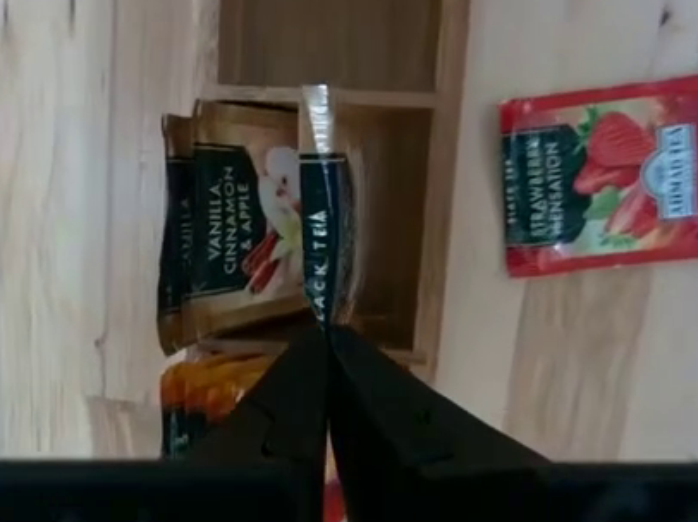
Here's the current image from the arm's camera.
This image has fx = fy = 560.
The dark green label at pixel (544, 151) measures 2.4 cm across.
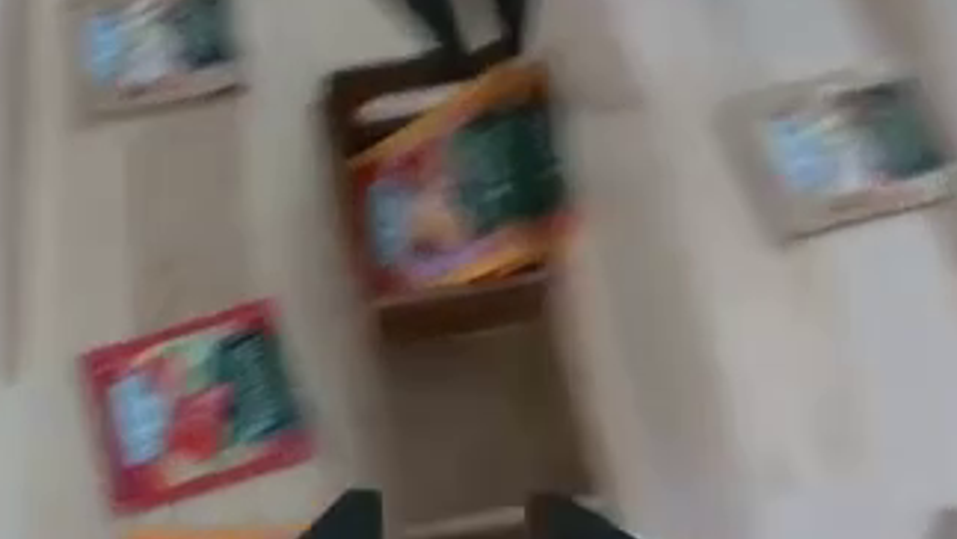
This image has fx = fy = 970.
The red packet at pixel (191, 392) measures 7.1 cm across.
